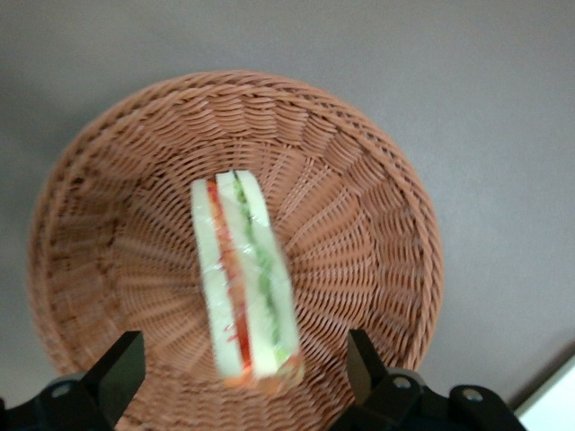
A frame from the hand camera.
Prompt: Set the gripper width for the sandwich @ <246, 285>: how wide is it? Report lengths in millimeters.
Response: 50 millimeters, roughly.

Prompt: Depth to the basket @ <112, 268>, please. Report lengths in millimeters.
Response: It's about 281 millimeters away.

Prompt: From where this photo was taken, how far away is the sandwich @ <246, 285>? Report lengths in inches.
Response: About 7.9 inches.

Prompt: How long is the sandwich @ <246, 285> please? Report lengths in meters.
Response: It's 0.147 meters long.

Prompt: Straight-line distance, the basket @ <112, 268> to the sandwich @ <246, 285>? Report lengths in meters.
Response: My estimate is 0.144 meters.

